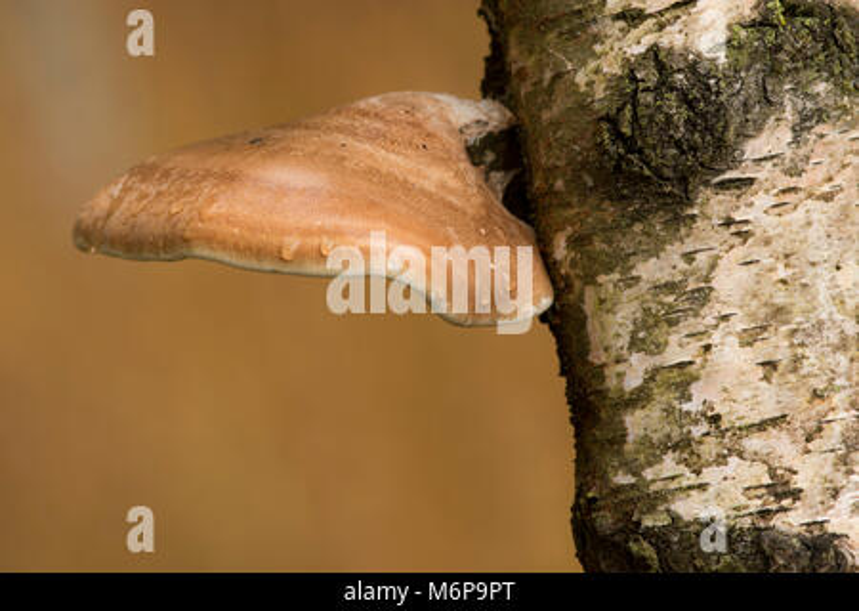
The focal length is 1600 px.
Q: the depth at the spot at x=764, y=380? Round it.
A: 46 cm.
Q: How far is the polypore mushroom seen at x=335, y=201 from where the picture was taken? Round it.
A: 45 cm.
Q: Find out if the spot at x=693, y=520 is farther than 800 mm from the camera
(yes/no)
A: No.
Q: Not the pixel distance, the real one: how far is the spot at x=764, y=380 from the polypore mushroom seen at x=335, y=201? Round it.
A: 13 cm.
